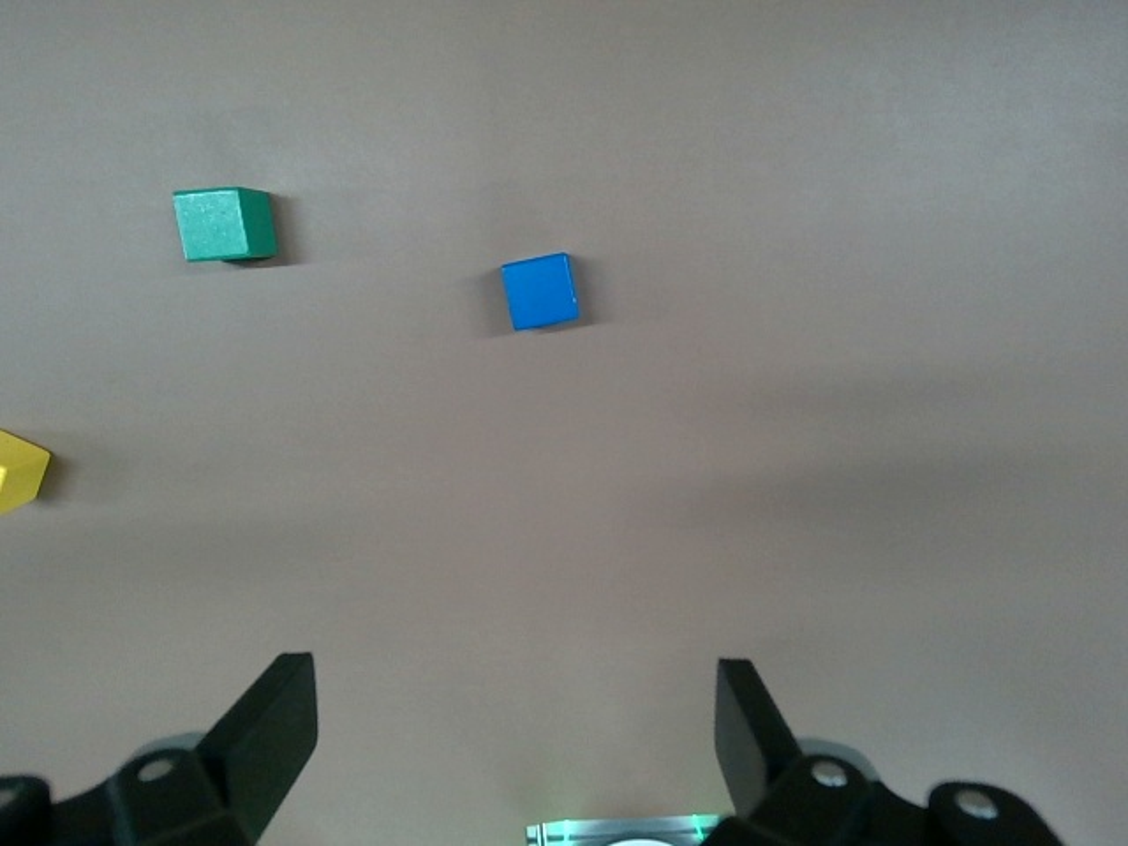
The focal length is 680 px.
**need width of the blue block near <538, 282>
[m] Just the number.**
0.048

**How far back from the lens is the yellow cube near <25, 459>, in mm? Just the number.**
565

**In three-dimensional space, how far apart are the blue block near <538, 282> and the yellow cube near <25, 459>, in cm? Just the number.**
45.8

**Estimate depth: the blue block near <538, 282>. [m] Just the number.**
0.489

